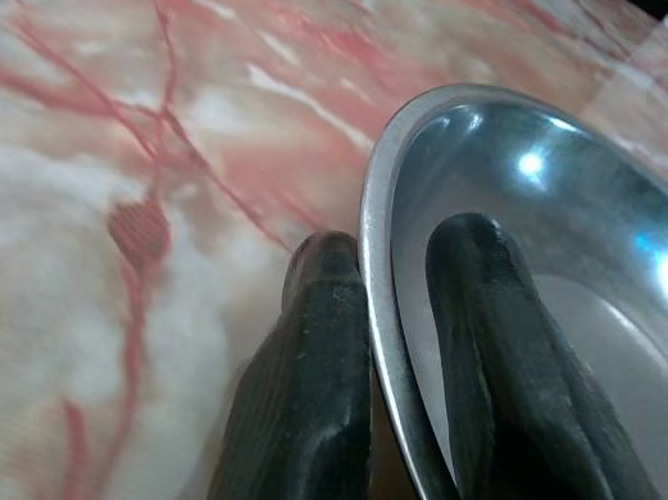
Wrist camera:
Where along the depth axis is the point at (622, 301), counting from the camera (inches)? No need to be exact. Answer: ~8 inches
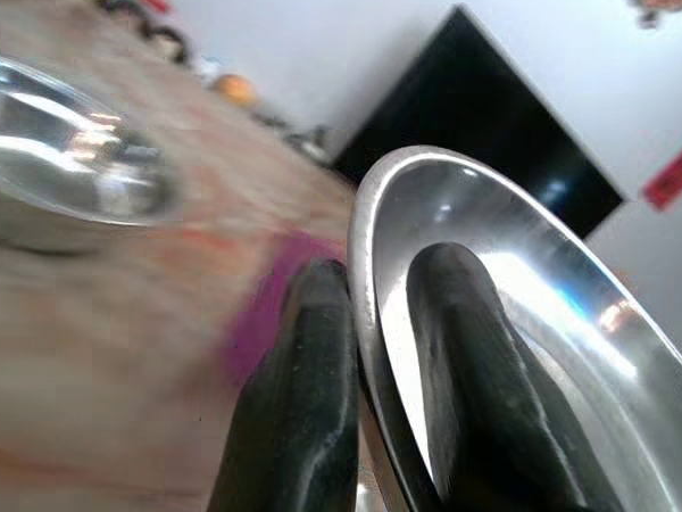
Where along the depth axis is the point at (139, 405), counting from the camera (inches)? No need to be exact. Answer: ~8 inches
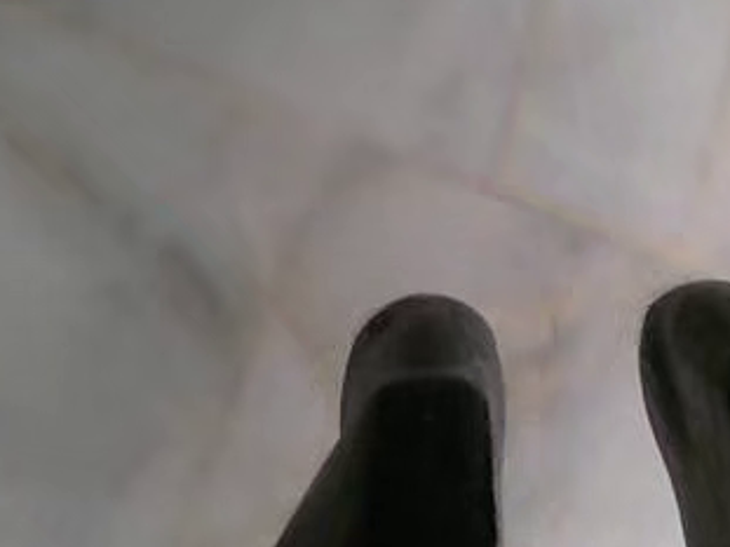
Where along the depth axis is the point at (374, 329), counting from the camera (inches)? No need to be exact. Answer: ~4 inches
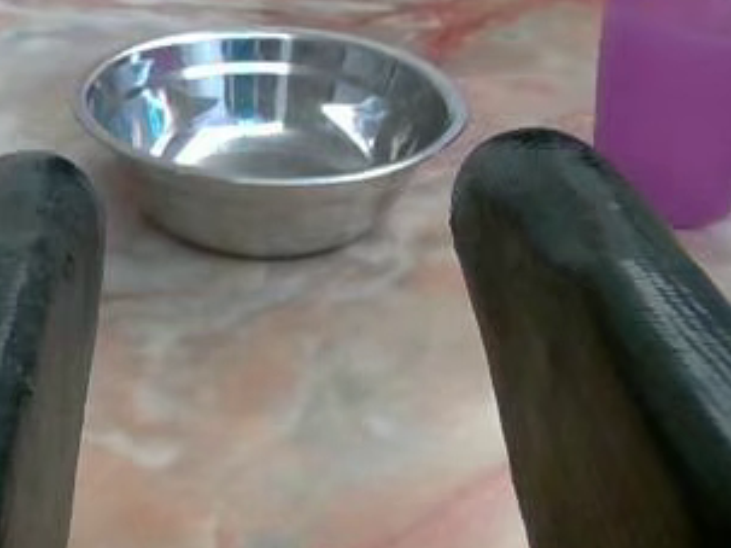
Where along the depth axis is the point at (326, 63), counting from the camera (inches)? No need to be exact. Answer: ~16 inches
